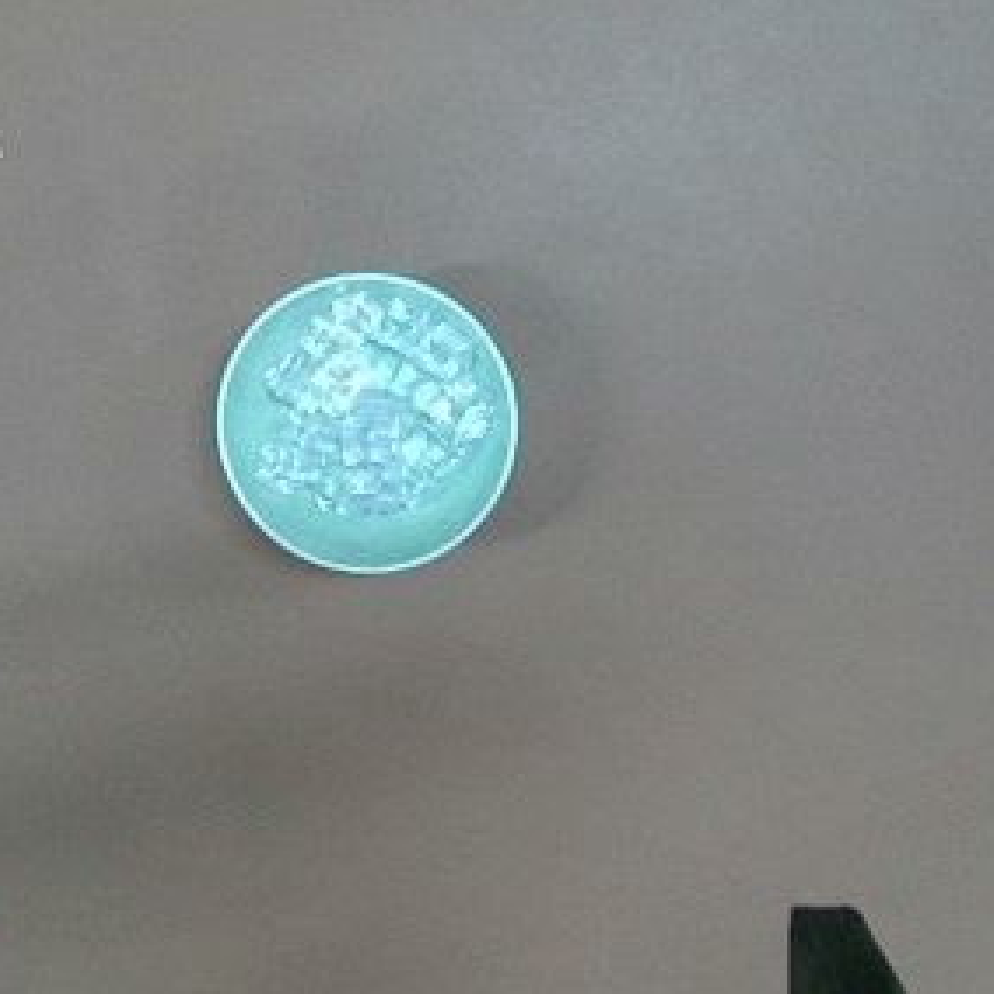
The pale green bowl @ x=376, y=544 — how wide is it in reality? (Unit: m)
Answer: 0.134 m
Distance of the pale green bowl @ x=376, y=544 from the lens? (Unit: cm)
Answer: Around 62.7 cm.
